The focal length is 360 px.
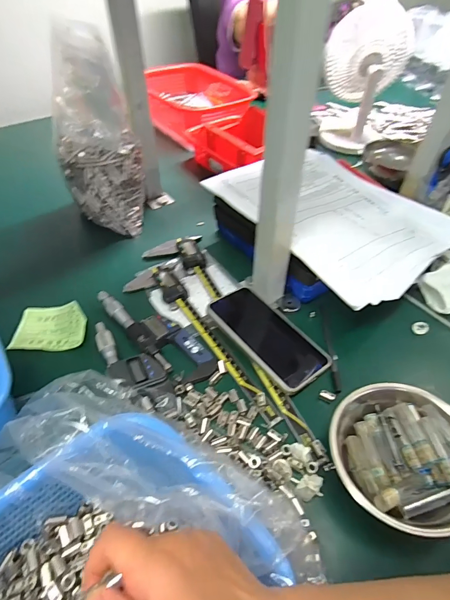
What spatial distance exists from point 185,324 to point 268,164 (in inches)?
8.41

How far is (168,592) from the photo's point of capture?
161mm

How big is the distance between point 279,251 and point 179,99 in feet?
2.596

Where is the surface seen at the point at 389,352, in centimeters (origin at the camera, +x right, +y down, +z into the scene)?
(21.8, 7.0, 46.8)

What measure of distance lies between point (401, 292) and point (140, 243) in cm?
38.7

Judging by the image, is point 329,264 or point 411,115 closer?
point 329,264

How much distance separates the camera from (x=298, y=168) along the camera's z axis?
0.349 meters

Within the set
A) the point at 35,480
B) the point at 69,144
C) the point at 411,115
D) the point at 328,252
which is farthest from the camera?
the point at 411,115

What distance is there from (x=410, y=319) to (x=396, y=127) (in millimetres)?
658

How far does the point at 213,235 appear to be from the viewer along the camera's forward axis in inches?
23.21

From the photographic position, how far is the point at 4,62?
1784 millimetres

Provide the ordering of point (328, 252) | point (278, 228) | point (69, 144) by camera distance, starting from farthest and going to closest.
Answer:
point (69, 144)
point (328, 252)
point (278, 228)

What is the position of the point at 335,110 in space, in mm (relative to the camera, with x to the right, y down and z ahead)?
(303, -514, 1009)

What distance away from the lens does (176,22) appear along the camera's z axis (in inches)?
61.54

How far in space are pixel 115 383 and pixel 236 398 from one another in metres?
0.128

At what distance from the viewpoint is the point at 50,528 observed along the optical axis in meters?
0.283

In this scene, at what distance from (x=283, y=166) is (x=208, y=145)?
15.49 inches

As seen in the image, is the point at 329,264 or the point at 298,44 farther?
the point at 329,264

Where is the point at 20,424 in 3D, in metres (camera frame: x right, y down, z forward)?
(-0.154, 0.094, 0.268)

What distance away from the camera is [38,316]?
1.546ft

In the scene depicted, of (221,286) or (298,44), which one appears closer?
(298,44)

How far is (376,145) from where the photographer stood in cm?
71.6

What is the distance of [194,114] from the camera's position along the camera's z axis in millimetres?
811
